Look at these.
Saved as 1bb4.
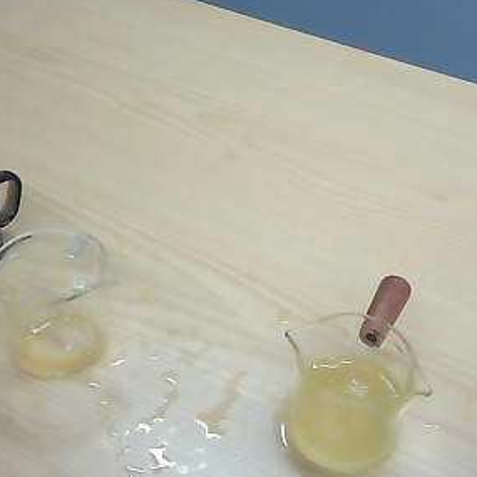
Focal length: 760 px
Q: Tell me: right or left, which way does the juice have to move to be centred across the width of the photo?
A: left
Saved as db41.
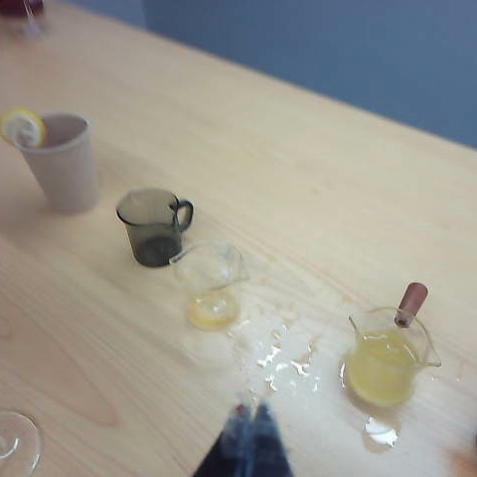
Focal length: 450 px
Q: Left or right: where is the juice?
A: right
